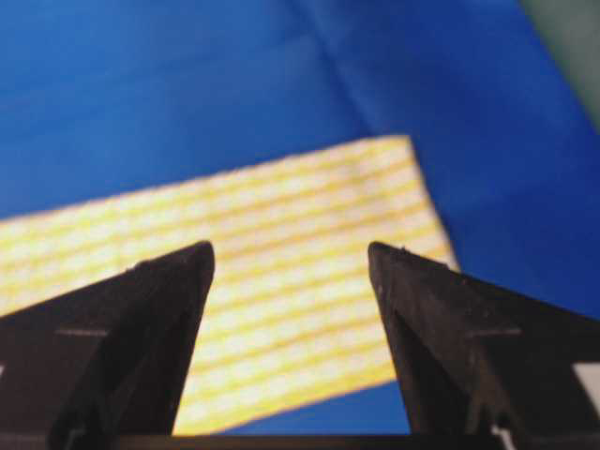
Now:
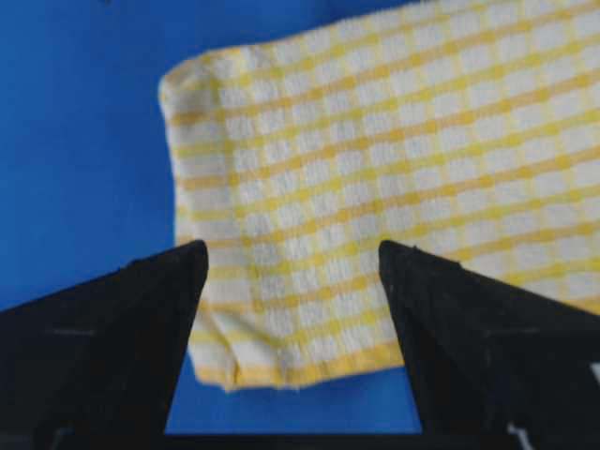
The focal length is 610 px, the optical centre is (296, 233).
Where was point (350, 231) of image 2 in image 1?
out of view
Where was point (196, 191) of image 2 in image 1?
out of view
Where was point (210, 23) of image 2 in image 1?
out of view
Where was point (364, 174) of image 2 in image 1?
out of view
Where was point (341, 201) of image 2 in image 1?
out of view
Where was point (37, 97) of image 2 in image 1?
out of view
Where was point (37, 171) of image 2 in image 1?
out of view
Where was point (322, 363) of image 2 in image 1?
out of view
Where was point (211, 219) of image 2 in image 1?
out of view
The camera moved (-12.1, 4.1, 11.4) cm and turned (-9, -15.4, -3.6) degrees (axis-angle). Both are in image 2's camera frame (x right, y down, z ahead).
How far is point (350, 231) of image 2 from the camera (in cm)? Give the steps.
Same point in image 1: out of view, so can't triangulate
Depth ≈ 22.7 cm
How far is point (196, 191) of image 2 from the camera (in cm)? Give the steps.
Same point in image 1: out of view, so can't triangulate
Depth ≈ 24.1 cm
